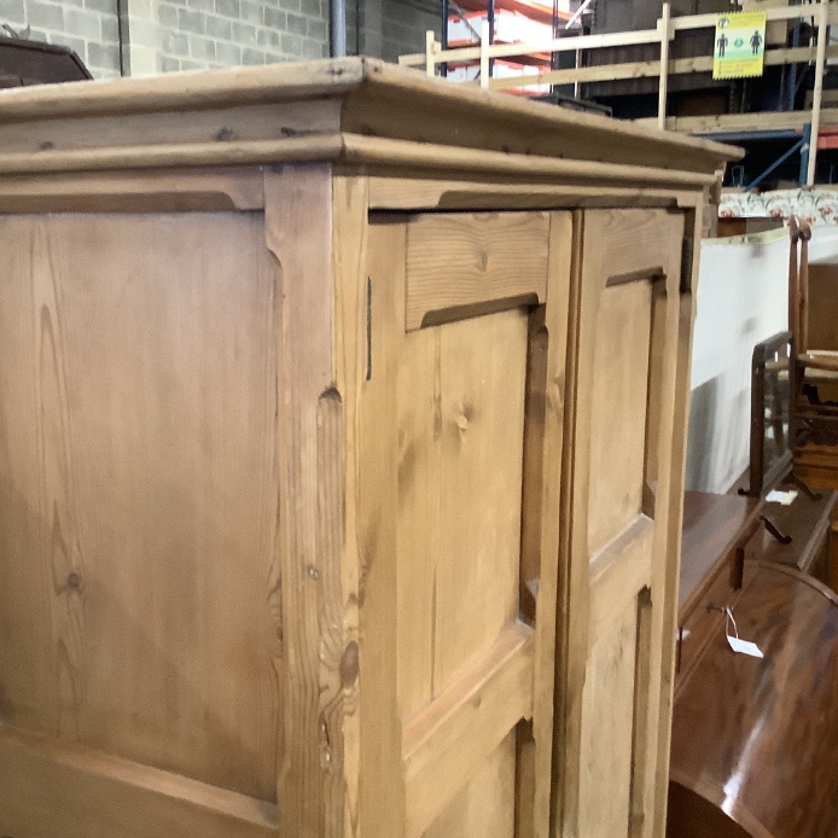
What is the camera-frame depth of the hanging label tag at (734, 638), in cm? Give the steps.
Opposite edges: (724, 606), (761, 657)
Real size across the view: about 12.1 cm
Apparent size = sqrt((761 - 724)^2 + (657 - 606)^2) = 63 px
Focal length: about 1030 px
Distance from the camera = focal length * real size / apparent size = 1030 * 12.1 / 63 = 197.8 cm
